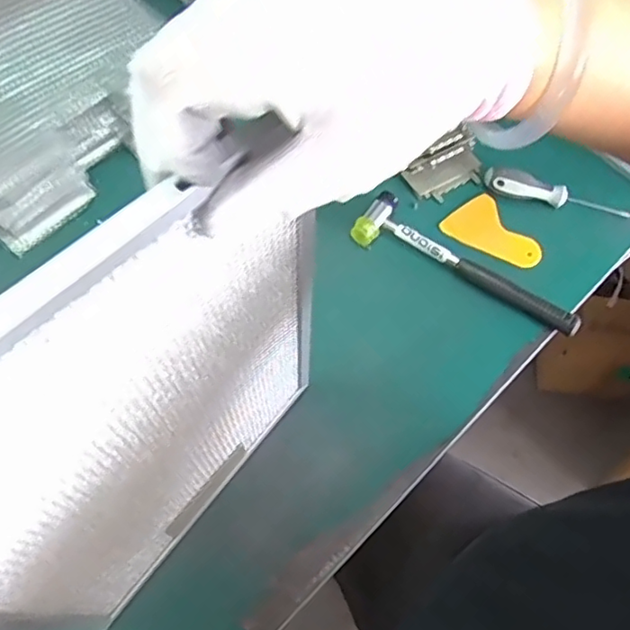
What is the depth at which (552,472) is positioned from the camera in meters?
1.22

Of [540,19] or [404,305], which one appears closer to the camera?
[540,19]

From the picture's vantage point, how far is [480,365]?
607 mm

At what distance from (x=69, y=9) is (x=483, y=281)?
520mm

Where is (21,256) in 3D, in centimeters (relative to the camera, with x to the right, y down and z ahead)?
(-28.7, -5.4, 64.6)

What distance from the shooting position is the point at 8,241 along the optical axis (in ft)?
2.10

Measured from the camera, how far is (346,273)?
2.110 feet

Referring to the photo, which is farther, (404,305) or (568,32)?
(404,305)

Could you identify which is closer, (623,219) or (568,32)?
(568,32)

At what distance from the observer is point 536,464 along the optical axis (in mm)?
1237

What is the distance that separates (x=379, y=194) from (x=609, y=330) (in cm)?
73.6

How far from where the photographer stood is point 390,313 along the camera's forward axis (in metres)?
0.64

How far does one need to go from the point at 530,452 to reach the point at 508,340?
2.491ft

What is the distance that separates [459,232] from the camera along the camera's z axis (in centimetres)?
64.6

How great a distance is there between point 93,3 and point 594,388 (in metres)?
1.11

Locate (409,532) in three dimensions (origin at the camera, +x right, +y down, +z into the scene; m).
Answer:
(0.114, 0.259, 0.693)

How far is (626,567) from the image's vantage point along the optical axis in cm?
24.5

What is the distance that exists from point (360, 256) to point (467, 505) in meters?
0.32

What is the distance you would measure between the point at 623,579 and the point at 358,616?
1.661ft

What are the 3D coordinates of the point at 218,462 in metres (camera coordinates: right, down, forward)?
(-0.072, 0.113, 0.463)

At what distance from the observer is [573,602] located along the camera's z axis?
24.7 cm
